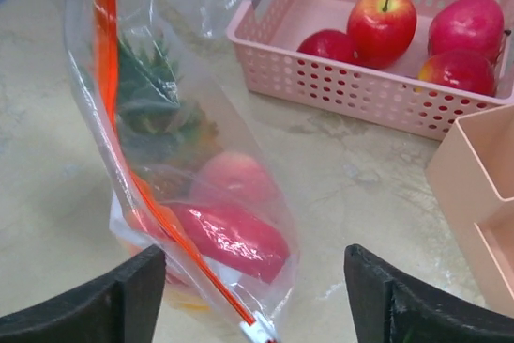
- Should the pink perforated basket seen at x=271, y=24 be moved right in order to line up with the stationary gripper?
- No
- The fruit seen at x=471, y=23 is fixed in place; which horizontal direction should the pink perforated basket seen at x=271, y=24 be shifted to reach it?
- Right
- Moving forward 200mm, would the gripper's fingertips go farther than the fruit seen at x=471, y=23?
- No
